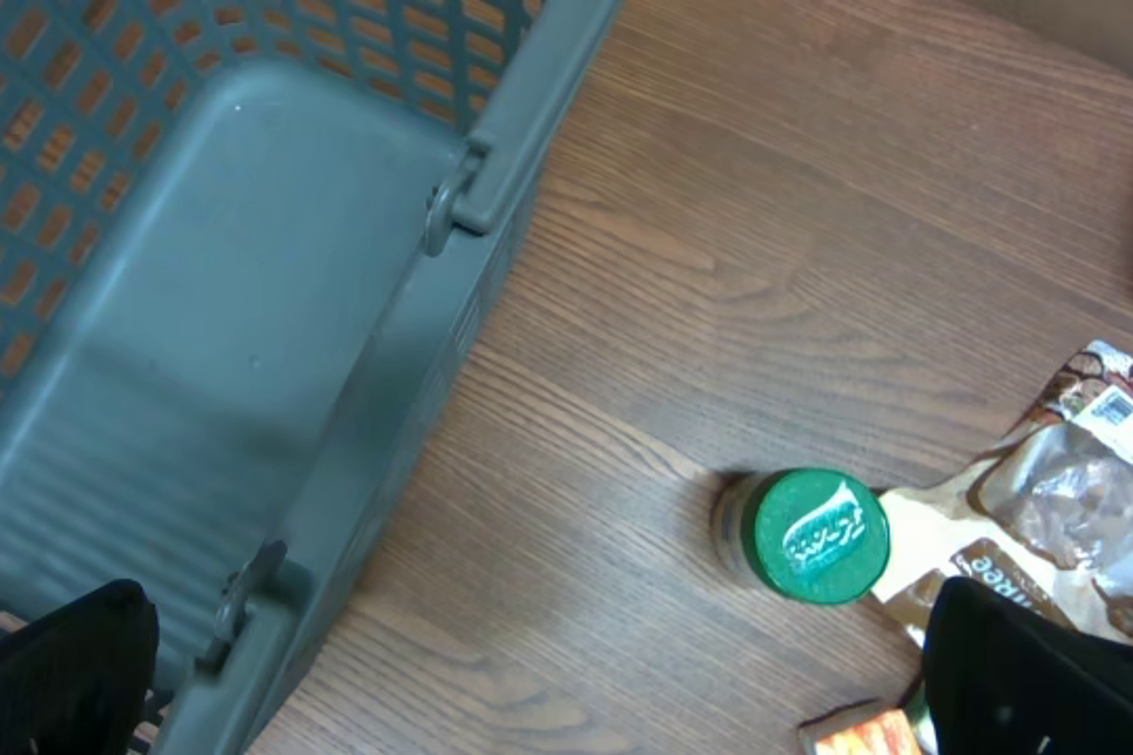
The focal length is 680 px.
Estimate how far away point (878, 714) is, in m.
0.371
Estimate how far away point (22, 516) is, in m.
0.404
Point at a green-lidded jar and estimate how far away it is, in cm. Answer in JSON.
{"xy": [798, 516], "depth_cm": 32.6}
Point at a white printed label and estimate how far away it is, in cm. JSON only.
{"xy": [1119, 422], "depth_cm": 38.3}
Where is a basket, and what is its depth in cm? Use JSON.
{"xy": [191, 196], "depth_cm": 44.2}
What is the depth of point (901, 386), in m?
0.422
